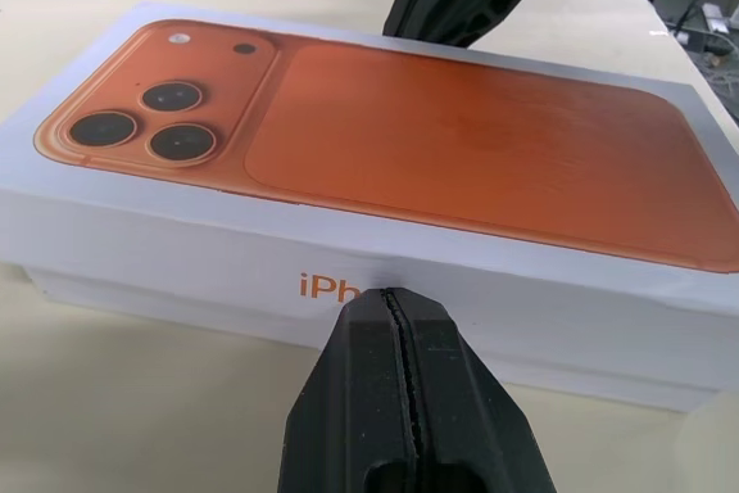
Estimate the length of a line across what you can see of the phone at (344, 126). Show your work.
Actual size ~ 15.4 cm
Opposite edges: (82, 84), (723, 188)
Apparent size = sqrt((723 - 82)**2 + (188 - 84)**2) = 649 px
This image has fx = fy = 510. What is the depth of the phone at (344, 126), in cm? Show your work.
Distance from the camera = focal length * actual size / apparent size = 510 * 15.4 / 649 = 12.1 cm
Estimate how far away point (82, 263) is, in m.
0.112
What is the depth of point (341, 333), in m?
0.078
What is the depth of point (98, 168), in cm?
10.2
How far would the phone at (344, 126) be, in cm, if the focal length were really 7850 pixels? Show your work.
Distance from the camera = focal length * actual size / apparent size = 7850 * 15.4 / 649 = 186.3 cm
